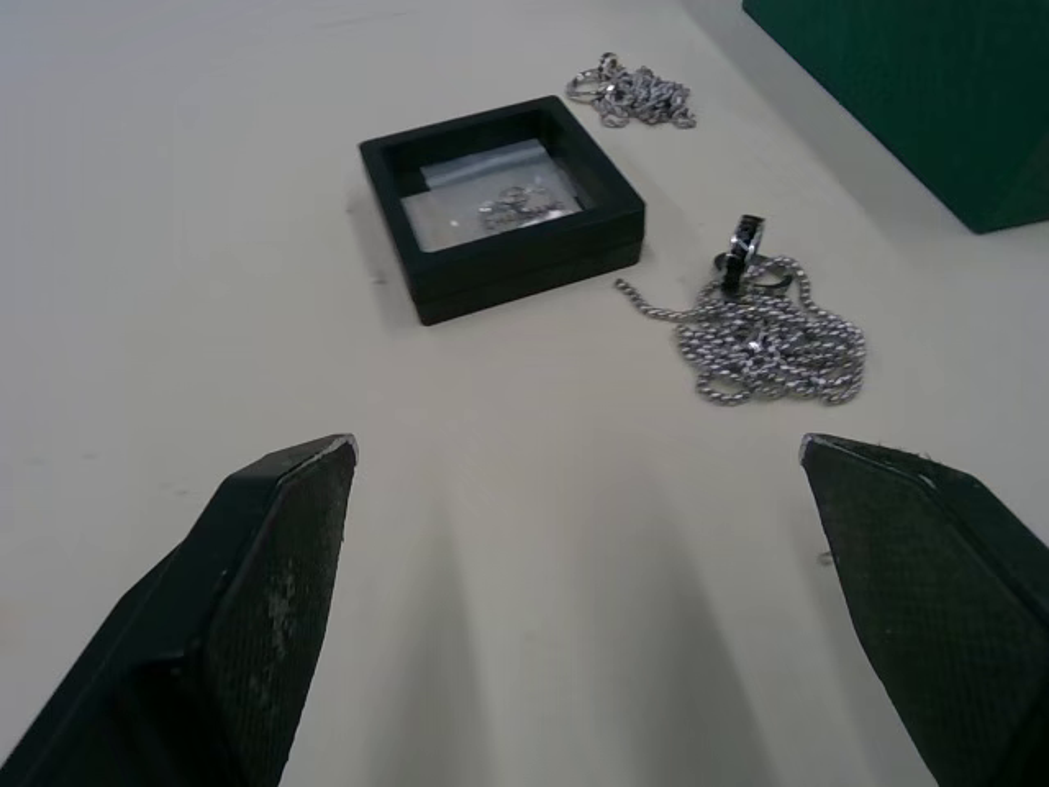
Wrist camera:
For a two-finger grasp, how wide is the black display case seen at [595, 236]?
It's about 67 millimetres across.
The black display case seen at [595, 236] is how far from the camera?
I'd say 175 millimetres.
